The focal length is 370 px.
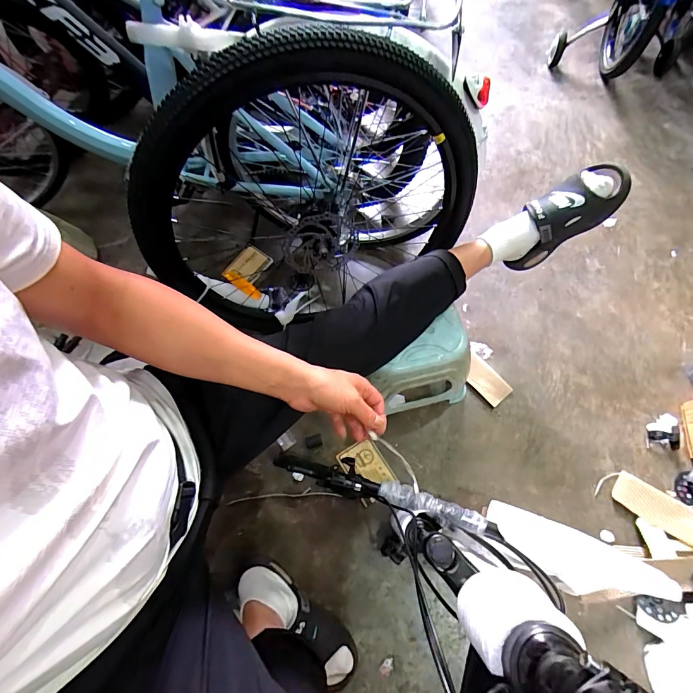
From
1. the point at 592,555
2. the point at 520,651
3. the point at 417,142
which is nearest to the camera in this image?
the point at 520,651

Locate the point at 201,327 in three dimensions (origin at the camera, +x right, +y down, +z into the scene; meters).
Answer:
(-0.170, -0.022, 0.433)

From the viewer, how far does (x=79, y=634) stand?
0.29m

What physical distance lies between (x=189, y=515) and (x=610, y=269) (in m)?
1.24

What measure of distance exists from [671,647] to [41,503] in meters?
1.03

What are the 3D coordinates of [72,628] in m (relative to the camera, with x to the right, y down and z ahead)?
(-0.210, 0.216, 0.285)

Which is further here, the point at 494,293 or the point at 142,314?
the point at 494,293

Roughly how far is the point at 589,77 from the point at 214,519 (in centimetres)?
226.1

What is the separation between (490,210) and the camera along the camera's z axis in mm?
1210

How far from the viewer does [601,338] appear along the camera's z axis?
39.00 inches

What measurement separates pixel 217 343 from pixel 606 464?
35.42 inches

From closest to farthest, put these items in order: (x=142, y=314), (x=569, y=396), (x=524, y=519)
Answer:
(x=142, y=314) < (x=524, y=519) < (x=569, y=396)

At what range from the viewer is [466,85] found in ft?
2.08

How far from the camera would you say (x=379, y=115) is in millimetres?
1095

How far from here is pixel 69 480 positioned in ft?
0.92

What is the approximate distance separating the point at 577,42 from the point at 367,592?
84.95 inches

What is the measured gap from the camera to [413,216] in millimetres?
993

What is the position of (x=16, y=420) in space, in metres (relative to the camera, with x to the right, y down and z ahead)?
(-0.208, 0.047, 0.234)

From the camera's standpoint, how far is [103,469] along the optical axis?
302 millimetres

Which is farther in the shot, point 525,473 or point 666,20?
point 666,20

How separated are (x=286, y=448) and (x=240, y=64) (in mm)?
726

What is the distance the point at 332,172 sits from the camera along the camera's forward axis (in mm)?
816

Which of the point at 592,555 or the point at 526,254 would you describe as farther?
the point at 526,254
